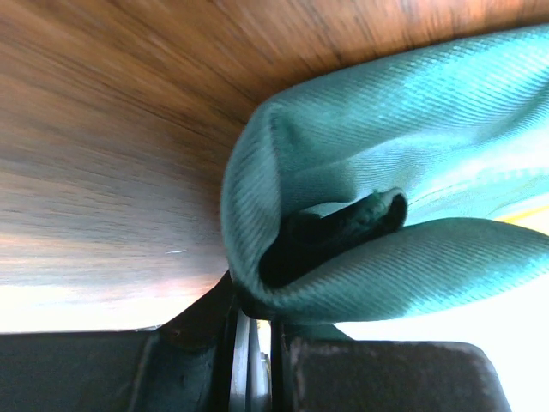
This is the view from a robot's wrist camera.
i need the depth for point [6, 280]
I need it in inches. About 3.8 inches.
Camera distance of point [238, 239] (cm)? About 7.0 centimetres.
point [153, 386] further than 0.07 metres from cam No
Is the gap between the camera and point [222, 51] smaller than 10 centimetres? Yes
